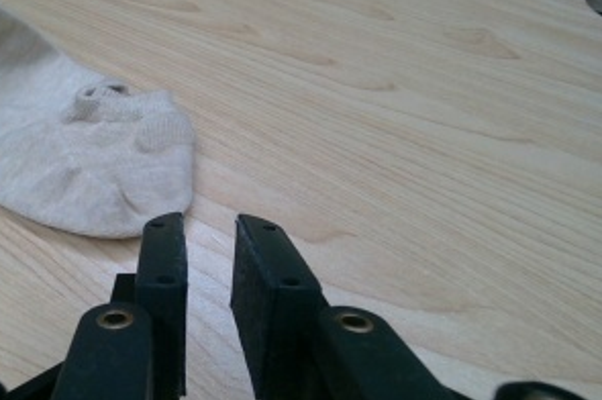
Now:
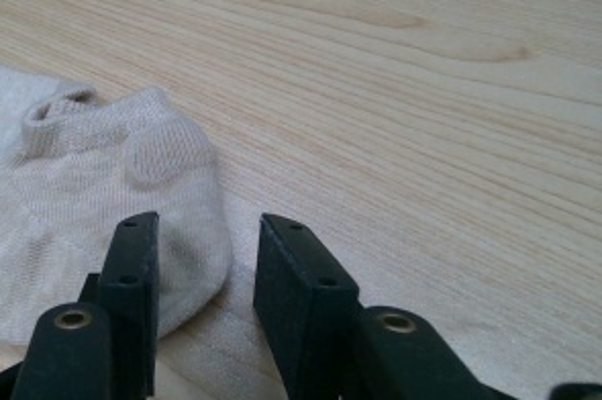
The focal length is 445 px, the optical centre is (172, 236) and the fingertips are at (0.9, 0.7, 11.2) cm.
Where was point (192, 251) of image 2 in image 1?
[169, 192]
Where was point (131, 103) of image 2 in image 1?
[148, 97]
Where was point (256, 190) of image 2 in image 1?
[220, 154]
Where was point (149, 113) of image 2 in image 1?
[159, 105]
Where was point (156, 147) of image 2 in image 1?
[158, 127]
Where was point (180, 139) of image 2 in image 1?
[174, 125]
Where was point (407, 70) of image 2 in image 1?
[320, 90]
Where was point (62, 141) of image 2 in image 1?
[99, 112]
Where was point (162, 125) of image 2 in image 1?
[165, 114]
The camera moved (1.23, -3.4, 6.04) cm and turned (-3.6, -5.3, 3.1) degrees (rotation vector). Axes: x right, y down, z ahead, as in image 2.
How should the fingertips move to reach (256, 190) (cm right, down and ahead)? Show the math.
Match in image 1: (220, 154)
Lens distortion: small
Without the rotation = (220, 154) rotated by (3.6, 5.3, -3.1) degrees = (258, 120)
Shift in y = 120 − 190 = -70 px
Pixels from centre = 120 − 236 = -116 px
Depth = (focal length × move down − pixels from centre × move ahead) ÷ shift = (445 × (-3.4) − (-116) × 6.04) ÷ (-70) = (-1513 − (-700.64)) ÷ (-70) = -812.36 ÷ (-70) = 11.6 cm
Right of the camera = (x − centre x) × depth ÷ focal length = (256 − 172) × 11.6 ÷ 445 = 2.2 cm
Down from the camera = (y − centre y) × depth ÷ focal length = (190 − 236) × 11.6 ÷ 445 = -1.2 cm
Offset = (right, down, depth) − fingertips = (2.2, -1.2, 11.6) − (0.9, 0.7, 11.2) = (1.3, -1.9, 0.4) cm
Would the fingertips close on that exact spot? maybe
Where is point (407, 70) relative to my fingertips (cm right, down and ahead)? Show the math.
Match in image 1: (320, 90)
Lens distortion: small
Without the rotation = (320, 90) rotated by (3.6, 5.3, -3.1) degrees = (362, 43)
Shift in x = 362 − 407 = -45 px
Pixels from centre = 362 − 172 = 190 px
Depth = (focal length × move right − pixels from centre × move ahead) ÷ shift = (445 × 1.23 − 190 × 6.04) ÷ (-45) = (547.35 − 1147.6) ÷ (-45) = -600.25 ÷ (-45) = 13.3 cm
Right of the camera = (x − centre x) × depth ÷ focal length = (407 − 172) × 13.3 ÷ 445 = 7.0 cm
Down from the camera = (y − centre y) × depth ÷ focal length = (70 − 236) × 13.3 ÷ 445 = -5.0 cm
Offset = (right, down, depth) − fingertips = (7.0, -5.0, 13.3) − (0.9, 0.7, 11.2) = (6.1, -5.7, 2.1) cm
Would the fingertips close on that exact spot? no
